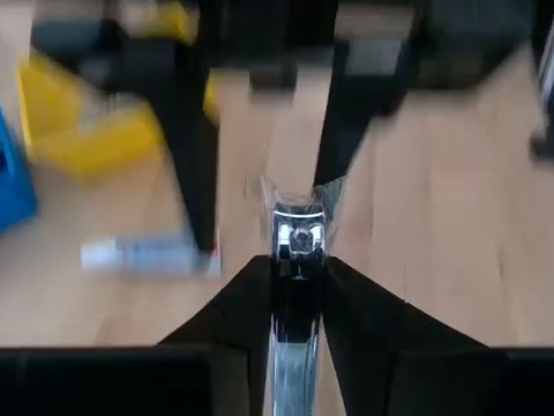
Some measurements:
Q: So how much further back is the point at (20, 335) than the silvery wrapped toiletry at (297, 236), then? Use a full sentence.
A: Along the optical axis, the point at (20, 335) is offset behind the silvery wrapped toiletry at (297, 236) by 158 millimetres.
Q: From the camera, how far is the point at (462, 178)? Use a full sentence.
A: The camera is separated from the point at (462, 178) by 313 millimetres.
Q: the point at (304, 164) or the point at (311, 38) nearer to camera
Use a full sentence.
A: Of the point at (304, 164) and the point at (311, 38), the lower depth value goes to the point at (311, 38).
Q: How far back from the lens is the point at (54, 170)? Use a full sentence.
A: The estimated depth of the point at (54, 170) from the camera is 326 millimetres.
